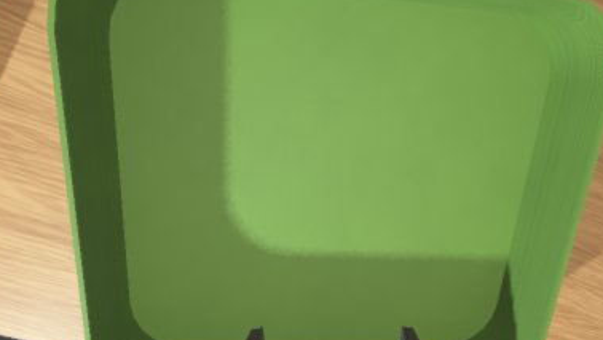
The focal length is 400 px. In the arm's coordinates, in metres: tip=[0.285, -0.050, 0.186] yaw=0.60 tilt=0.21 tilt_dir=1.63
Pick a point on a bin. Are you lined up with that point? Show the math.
Bin: pixel (318, 170)
Going straight down, the gripper lands at: (308, 191)
Offset right in the image ≈ 0.008 m
Offset up in the image ≈ 0.017 m
Image right, in the arm's axes = (cos(yaw), sin(yaw)) = (cos(0.60), sin(0.60)) = (0.825, 0.565)
Image up, in the arm's axes = (-sin(yaw), cos(yaw)) = (-0.565, 0.825)
Move = offset right × image right + offset up × image up = 0.008 × (0.825, 0.565) + 0.017 × (-0.565, 0.825) = (-0.003, 0.019) m
Goal = tip + move = (0.285, -0.050) + (-0.003, 0.019) = (0.282, -0.031) m
Distance to move = √((-0.003)² + 0.019²) = 0.019 m
Lined up (within 0.02 m)? 0.019 < 0.02, so yes
